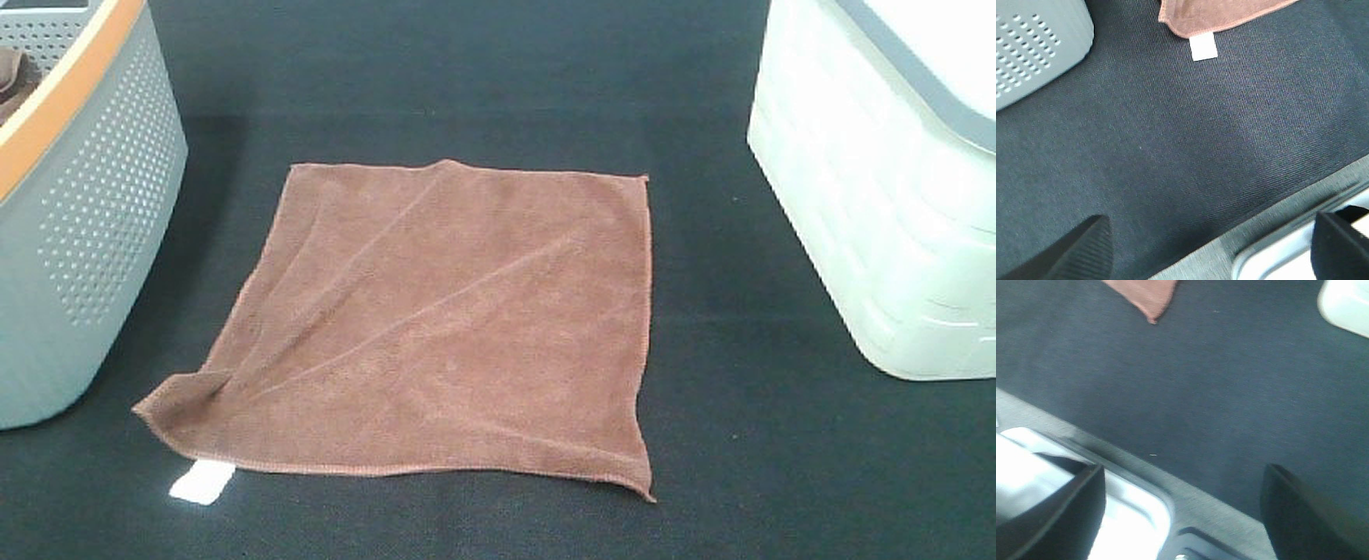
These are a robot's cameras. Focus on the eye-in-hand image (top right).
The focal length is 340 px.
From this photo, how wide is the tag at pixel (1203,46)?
About 2.7 cm
